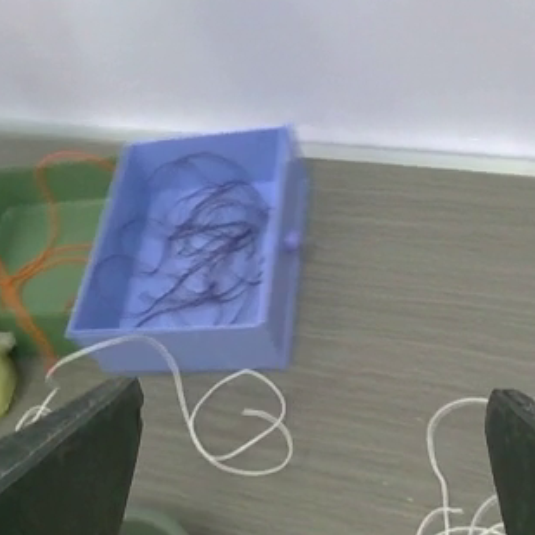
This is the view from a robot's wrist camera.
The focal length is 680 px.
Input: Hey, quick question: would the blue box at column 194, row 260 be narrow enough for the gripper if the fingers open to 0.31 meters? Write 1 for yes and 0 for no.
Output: 1
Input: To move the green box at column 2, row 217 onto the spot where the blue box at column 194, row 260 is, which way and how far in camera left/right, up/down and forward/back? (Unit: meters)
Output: 0.229 right, 0.056 down, 0.090 back
